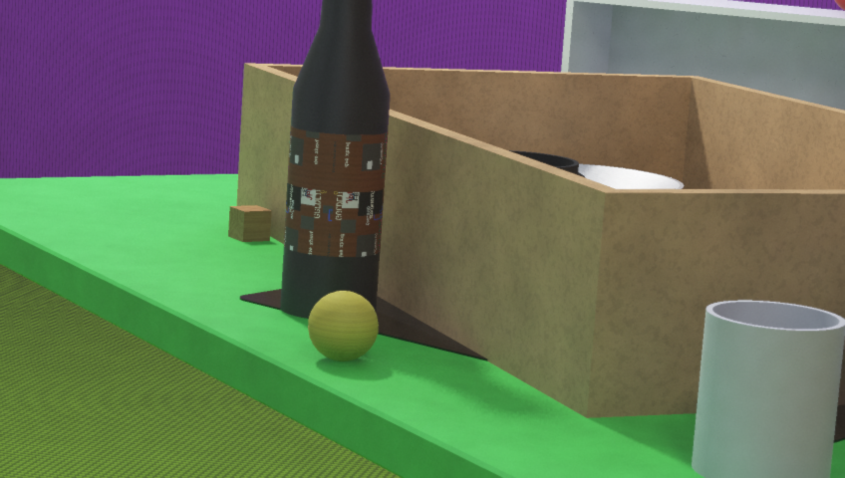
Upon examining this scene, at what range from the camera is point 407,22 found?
4177 mm

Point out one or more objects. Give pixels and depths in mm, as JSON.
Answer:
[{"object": "mug", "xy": [767, 390], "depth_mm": 1004}, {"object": "block", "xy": [249, 223], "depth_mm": 1562}]

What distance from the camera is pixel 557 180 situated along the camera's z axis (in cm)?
115.5

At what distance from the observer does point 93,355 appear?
3867 millimetres

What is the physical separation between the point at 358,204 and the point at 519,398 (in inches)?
8.01

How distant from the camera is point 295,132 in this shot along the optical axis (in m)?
1.306

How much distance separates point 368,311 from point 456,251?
9.8cm

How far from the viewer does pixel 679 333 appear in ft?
3.732

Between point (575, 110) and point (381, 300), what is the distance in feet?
1.386

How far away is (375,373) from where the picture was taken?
119.0 centimetres

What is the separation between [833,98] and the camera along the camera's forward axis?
2.590 metres

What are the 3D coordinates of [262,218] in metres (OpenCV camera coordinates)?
(-0.117, -0.015, 1.567)

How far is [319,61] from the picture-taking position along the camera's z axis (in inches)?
51.01

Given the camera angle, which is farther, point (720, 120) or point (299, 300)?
point (720, 120)

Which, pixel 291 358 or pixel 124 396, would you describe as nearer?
pixel 291 358

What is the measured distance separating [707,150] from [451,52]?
2.410 m

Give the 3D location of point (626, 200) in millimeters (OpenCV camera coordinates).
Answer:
(105, -20, 1110)
